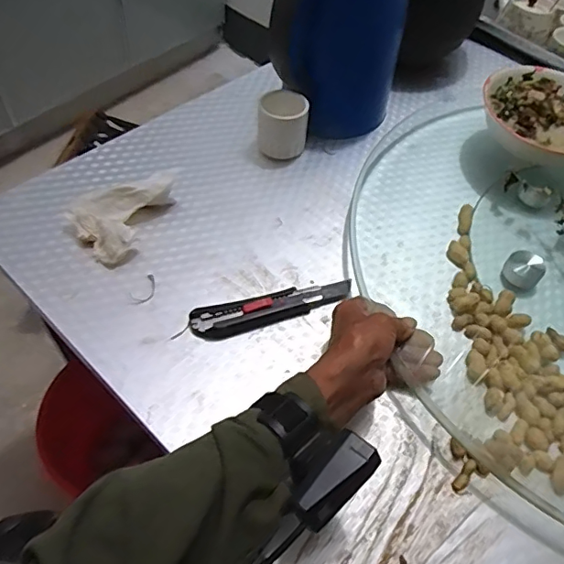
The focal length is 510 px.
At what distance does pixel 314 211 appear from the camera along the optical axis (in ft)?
2.10

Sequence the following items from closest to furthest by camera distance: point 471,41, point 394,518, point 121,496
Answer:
1. point 121,496
2. point 394,518
3. point 471,41

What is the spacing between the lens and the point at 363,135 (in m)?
0.74

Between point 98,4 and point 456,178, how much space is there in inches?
42.01

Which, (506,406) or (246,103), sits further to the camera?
(246,103)

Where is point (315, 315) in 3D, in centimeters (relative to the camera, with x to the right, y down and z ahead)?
(3.7, 3.6, 55.4)

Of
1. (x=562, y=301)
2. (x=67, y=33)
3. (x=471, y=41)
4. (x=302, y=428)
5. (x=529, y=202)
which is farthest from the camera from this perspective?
(x=67, y=33)

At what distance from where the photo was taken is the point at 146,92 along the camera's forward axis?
1579 millimetres

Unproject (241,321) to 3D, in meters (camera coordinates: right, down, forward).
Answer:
(-0.042, 0.042, 0.536)

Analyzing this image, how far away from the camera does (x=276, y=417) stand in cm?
38.6

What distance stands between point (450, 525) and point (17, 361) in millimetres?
959

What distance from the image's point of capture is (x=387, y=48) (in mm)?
672

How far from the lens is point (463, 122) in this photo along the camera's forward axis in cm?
76.0

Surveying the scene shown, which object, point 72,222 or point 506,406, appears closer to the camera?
point 506,406

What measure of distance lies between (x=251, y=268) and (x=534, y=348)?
31.4 centimetres

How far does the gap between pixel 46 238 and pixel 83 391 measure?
0.29 metres

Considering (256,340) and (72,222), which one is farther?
(72,222)

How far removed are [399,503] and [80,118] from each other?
1420 millimetres

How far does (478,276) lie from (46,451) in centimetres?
65.7

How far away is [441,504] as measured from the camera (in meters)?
0.45

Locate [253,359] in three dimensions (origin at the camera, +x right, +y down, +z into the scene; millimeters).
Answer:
(-29, 79, 521)

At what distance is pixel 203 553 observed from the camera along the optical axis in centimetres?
32.0

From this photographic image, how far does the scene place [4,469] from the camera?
3.196ft
